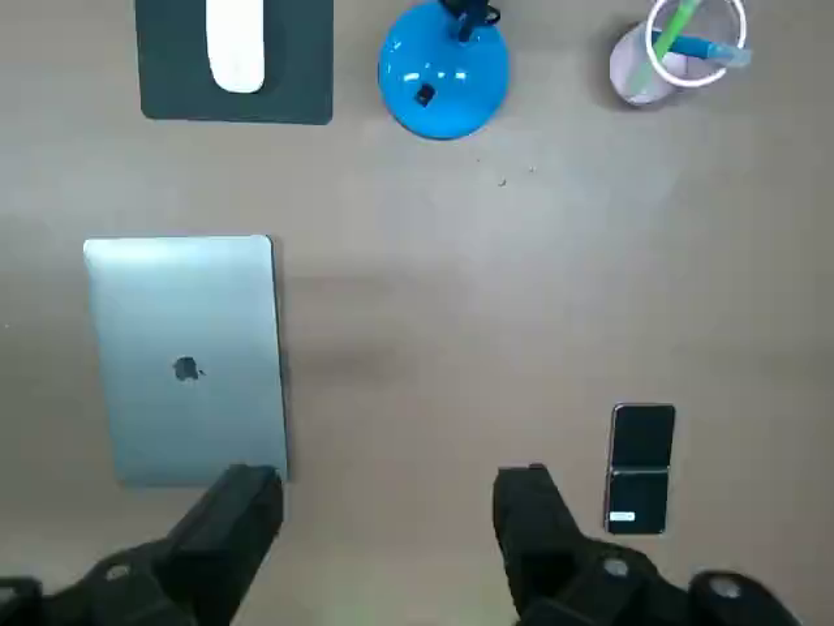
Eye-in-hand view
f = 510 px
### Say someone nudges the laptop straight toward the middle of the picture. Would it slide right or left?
right

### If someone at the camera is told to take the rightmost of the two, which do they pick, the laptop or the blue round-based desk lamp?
the blue round-based desk lamp

